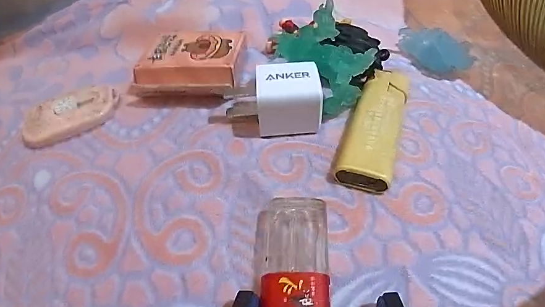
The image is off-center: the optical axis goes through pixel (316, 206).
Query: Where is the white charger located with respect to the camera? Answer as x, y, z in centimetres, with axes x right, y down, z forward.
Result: [-1.2, -4.4, 15.5]
